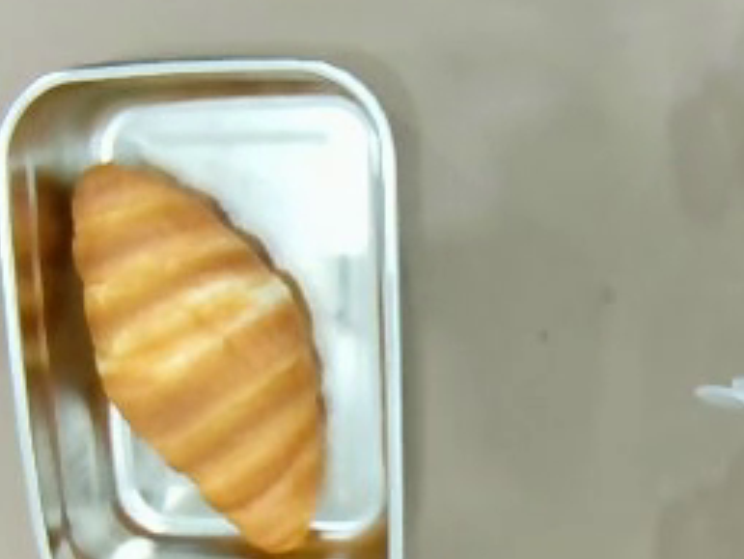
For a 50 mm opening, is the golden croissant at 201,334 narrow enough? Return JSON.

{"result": false}

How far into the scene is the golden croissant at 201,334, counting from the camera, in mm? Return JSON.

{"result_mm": 326}

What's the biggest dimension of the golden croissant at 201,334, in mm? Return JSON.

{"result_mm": 126}

